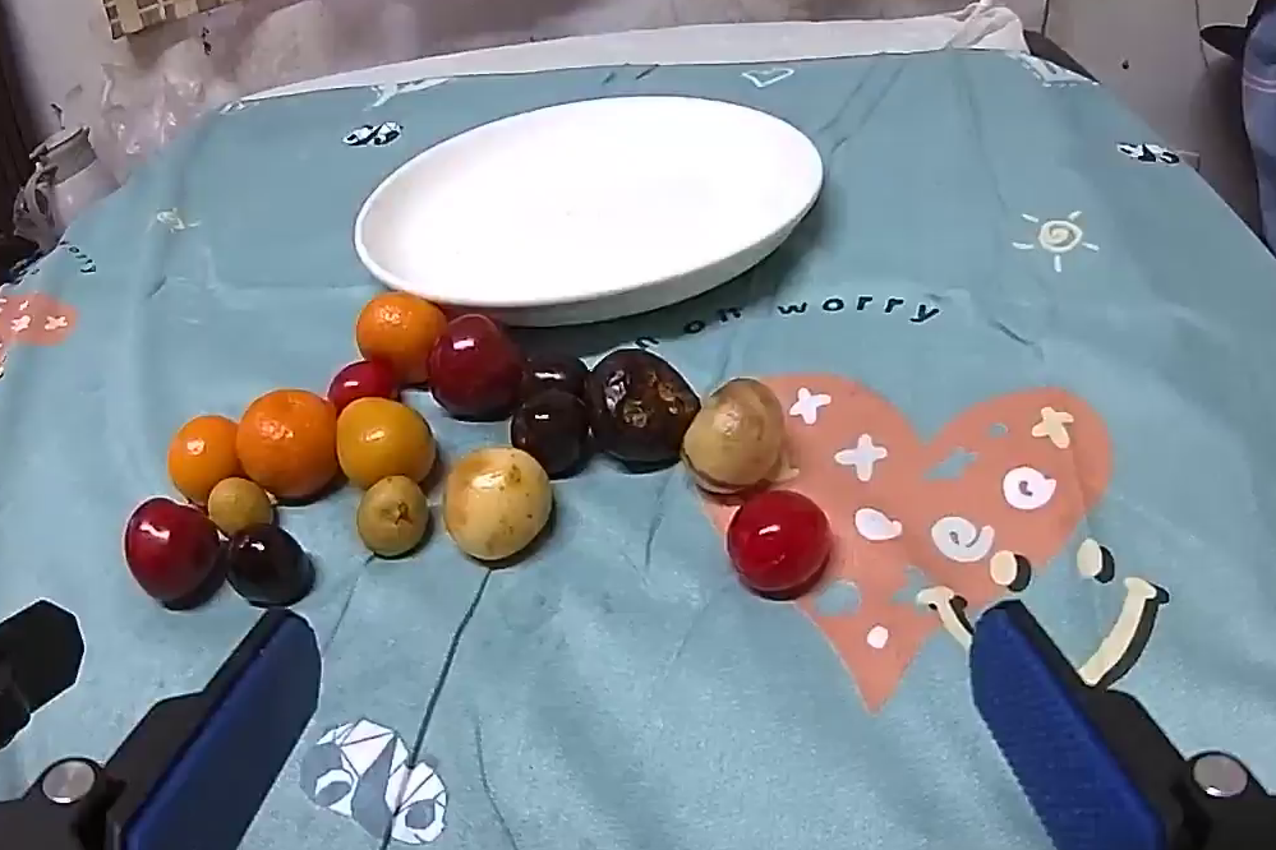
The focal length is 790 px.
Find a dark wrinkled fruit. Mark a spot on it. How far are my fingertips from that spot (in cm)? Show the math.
Where the fingertips would meet: pixel (654, 604), depth ≈ 12.9 cm
Dark wrinkled fruit: pixel (640, 403), depth ≈ 27.7 cm
Ahead = object depth − fingertip depth = 27.7 − 12.9 = 14.8 cm
Right of the fingertips ≈ -0.4 cm
Down from the fingertips ≈ -3.1 cm
Distance = √(ahead² + right² + down²) = √(14.8² + (-0.4)² + (-3.1)²) = 15.1 cm
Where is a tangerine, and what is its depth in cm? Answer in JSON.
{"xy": [291, 426], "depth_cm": 28.8}
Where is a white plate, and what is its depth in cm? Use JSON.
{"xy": [604, 208], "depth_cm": 44.4}
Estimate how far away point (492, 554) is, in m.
0.256
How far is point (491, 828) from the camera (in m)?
0.182
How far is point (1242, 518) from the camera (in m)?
0.207
